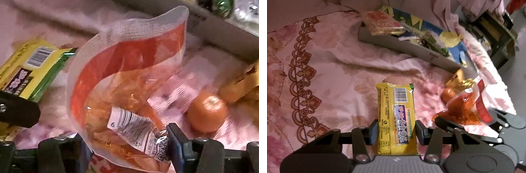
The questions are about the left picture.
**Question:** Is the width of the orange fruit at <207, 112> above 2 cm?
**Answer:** yes

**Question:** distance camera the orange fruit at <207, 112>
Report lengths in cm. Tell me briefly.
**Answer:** I'd estimate 20.3 cm.

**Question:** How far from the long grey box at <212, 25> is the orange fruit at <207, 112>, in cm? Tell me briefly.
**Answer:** Around 9.6 cm, point to point.

